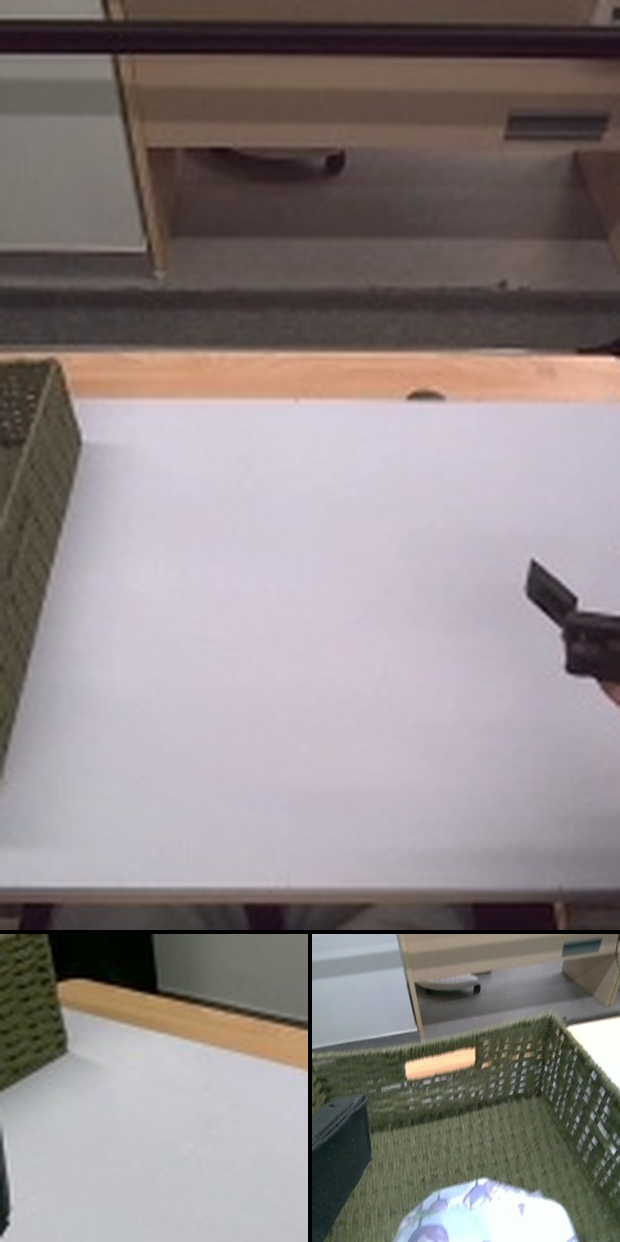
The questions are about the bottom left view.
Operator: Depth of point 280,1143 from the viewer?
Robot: About 46.8 cm.
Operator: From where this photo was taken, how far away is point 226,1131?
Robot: Somewhere near 49.1 cm.
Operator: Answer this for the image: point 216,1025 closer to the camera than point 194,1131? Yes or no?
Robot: no
